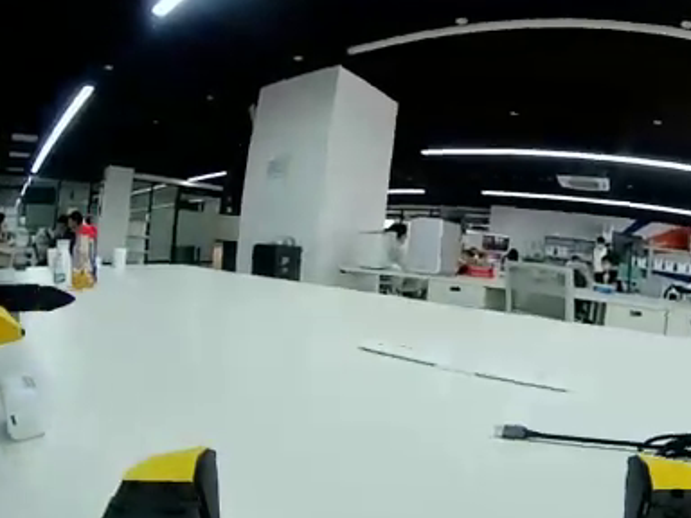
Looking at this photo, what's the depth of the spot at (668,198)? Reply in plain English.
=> I'd estimate 13.2 feet.
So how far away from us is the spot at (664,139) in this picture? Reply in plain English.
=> Estimated at 10.3 feet.
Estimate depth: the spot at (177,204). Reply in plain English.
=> The depth is 20.7 feet.
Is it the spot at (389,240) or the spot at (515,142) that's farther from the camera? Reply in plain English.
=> the spot at (515,142)
